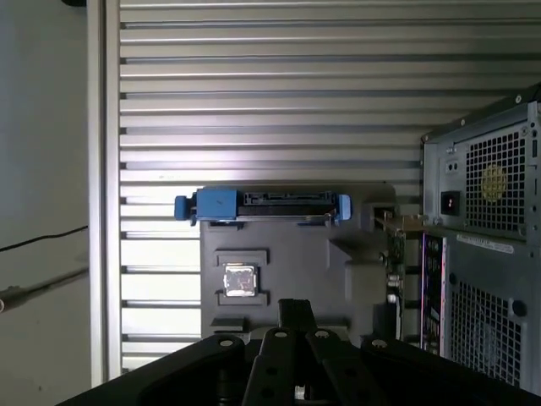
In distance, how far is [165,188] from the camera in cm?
37.6

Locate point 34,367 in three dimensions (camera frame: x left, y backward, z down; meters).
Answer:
(0.854, -1.191, 0.578)

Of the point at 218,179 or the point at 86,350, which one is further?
the point at 86,350

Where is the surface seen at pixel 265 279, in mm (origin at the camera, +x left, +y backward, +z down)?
(6, -366, 79)

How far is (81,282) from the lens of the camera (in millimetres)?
1174

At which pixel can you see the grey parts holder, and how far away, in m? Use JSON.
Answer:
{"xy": [287, 255], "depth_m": 0.365}

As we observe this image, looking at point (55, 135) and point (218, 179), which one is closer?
point (218, 179)

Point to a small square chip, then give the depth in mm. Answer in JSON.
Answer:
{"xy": [238, 282], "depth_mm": 356}

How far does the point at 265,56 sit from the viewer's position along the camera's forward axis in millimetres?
371

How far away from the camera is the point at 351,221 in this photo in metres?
0.364

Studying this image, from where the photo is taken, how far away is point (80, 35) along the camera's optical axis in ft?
3.808

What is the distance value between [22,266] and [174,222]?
44.70 inches

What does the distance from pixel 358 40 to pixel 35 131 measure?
1.243 meters

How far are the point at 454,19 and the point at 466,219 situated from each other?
229 millimetres

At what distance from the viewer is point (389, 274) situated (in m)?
0.301

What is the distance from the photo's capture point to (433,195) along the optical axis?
35.8cm

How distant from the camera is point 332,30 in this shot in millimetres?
369

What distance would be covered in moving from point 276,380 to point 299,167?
0.996 feet

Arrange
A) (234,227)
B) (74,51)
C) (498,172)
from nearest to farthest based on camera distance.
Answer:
(498,172) < (234,227) < (74,51)
